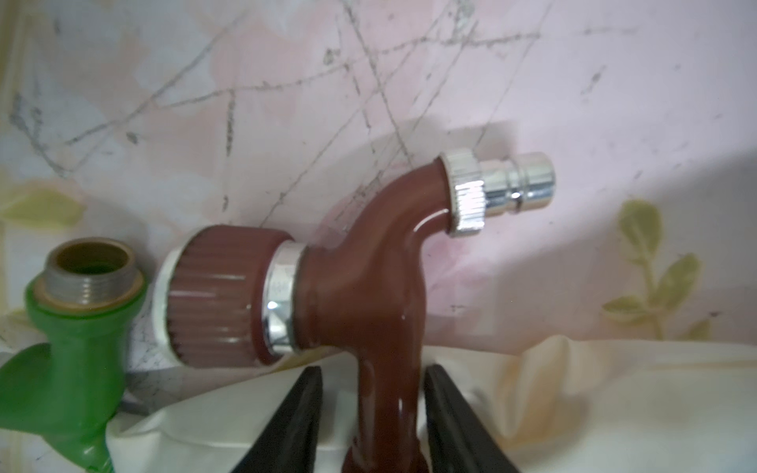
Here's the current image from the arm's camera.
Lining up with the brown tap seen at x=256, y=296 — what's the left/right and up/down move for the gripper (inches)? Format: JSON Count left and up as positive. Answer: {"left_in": 1.2, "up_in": 1.6}
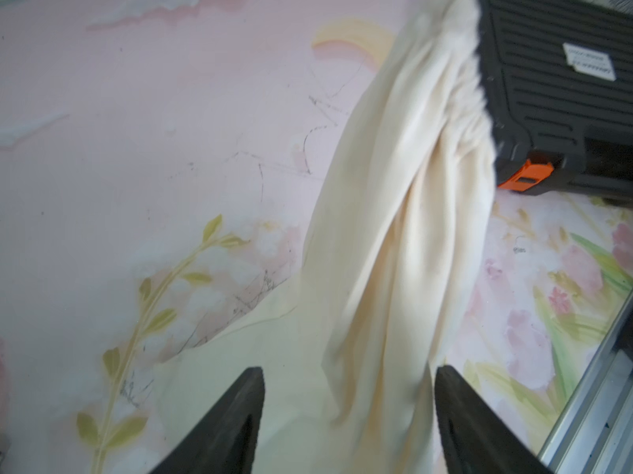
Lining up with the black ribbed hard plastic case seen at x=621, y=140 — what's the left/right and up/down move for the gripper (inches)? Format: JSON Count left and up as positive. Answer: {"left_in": -12.8, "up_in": 1.4}
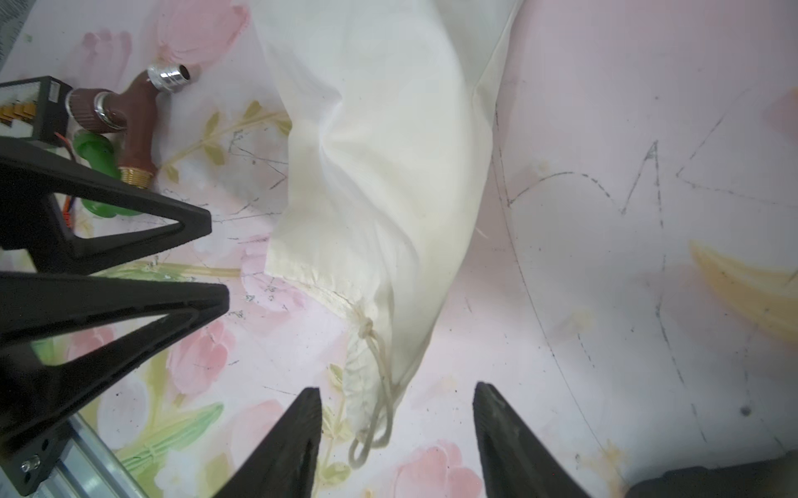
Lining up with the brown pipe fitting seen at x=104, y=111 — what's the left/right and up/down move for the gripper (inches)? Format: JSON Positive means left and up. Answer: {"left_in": 10.8, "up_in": 2.9}
